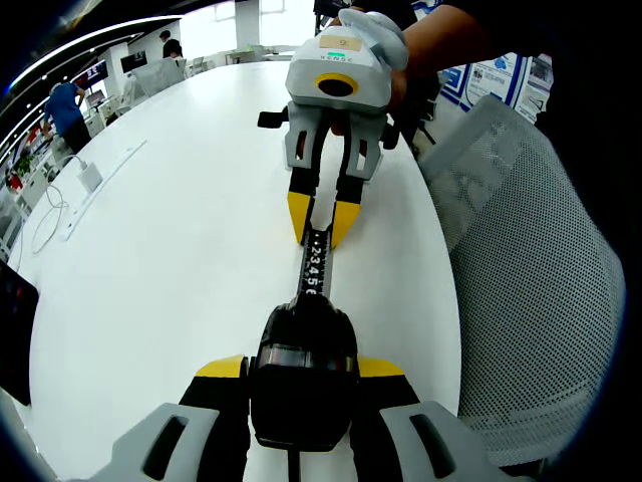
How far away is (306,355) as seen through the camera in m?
0.08

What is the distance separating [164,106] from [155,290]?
29.94 inches

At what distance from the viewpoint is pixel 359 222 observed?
0.23 metres

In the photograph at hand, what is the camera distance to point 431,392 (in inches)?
5.29

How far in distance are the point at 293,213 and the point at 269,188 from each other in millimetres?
80

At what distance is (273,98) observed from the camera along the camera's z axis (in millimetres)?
454

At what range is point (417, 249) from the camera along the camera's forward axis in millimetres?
213

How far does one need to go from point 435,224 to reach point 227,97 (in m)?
0.64

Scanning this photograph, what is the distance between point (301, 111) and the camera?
0.517 feet

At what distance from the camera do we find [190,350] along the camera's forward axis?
143 mm

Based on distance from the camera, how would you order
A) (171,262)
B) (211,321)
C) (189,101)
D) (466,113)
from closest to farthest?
(211,321) < (171,262) < (466,113) < (189,101)

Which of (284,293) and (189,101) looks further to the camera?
(189,101)

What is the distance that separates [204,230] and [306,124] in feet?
0.49

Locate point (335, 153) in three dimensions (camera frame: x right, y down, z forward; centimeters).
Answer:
(3.8, -15.4, 30.0)

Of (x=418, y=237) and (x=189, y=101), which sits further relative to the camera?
(x=189, y=101)

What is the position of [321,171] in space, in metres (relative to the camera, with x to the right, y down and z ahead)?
(0.014, -0.110, 0.271)

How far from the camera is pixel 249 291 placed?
177mm

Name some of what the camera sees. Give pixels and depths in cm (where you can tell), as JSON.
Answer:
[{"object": "case", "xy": [303, 368], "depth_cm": 7.6}, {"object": "grey mesh chair", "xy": [532, 271]}, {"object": "blade", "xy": [314, 269], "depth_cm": 18.6}]
